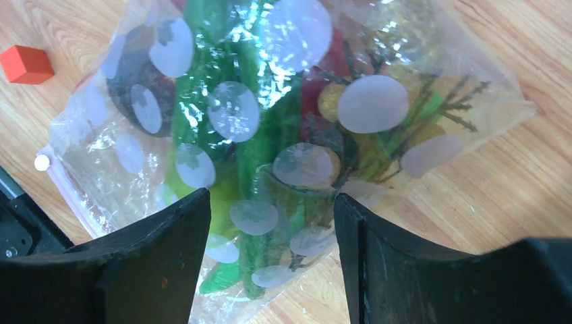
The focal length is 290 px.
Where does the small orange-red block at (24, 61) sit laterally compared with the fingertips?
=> Left: 9 in.
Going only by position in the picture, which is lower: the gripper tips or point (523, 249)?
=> Point (523, 249).
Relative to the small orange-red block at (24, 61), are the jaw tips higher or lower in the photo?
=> Lower.
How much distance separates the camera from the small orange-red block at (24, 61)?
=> 10 in.
